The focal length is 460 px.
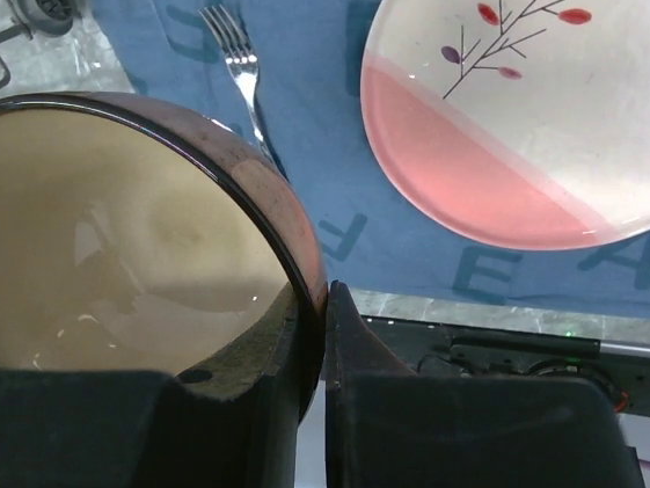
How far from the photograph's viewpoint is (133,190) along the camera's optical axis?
166 mm

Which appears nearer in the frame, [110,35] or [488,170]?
[488,170]

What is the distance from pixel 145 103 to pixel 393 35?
0.17 metres

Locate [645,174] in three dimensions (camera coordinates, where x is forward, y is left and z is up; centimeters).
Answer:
(25.6, -18.5, 4.0)

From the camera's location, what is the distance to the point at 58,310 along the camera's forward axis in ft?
0.58

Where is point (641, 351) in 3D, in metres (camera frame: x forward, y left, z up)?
(0.357, -0.252, -0.086)

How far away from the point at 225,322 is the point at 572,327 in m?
0.30

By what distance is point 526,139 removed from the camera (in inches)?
10.50

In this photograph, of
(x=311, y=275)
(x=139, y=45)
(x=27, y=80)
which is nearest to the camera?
(x=311, y=275)

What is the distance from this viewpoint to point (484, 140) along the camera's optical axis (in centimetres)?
27.6

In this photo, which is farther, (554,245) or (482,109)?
(554,245)

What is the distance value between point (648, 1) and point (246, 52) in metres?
0.22

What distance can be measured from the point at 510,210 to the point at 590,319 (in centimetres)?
12.8

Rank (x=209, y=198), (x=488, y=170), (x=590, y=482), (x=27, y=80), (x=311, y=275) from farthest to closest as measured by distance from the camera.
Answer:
(x=27, y=80), (x=488, y=170), (x=209, y=198), (x=311, y=275), (x=590, y=482)

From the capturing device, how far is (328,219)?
36.5 centimetres

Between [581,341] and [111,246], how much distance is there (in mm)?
362

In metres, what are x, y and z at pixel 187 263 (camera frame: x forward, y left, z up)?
(0.183, 0.055, -0.008)

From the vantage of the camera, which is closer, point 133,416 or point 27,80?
point 133,416

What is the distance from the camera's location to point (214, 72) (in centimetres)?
30.7

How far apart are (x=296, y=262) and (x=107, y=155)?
81mm

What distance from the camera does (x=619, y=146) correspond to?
25.1cm

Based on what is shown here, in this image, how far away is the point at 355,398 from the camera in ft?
0.11

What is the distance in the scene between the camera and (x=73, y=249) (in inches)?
6.78
